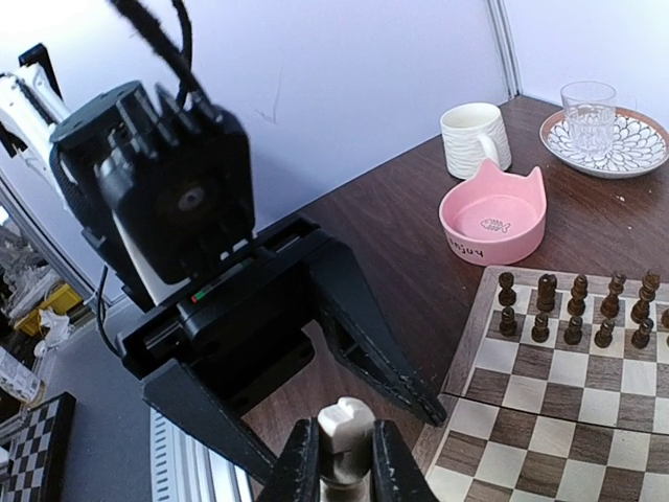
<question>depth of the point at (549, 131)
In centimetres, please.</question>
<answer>roughly 46 centimetres</answer>
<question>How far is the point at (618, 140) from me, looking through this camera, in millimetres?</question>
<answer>roughly 409 millimetres</answer>
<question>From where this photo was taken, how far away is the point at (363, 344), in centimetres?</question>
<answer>roughly 13 centimetres</answer>
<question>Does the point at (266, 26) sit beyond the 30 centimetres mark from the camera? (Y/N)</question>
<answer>Y</answer>
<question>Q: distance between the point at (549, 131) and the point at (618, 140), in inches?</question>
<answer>roughly 5 inches</answer>
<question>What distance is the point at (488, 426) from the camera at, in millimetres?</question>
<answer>roughly 223 millimetres</answer>
